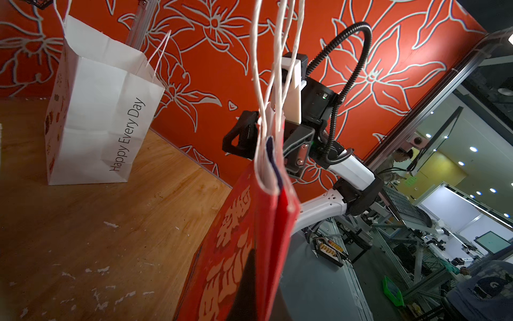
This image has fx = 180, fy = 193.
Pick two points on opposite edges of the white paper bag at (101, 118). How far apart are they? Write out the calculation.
Physical size ≈ 33.3 cm
Opposite edges: (90, 183), (116, 41)
Size in the image = √((116 - 90)² + (183 - 41)²) = 144 px
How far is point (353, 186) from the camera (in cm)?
48.0
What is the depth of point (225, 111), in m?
0.761
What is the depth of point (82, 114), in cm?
33.5
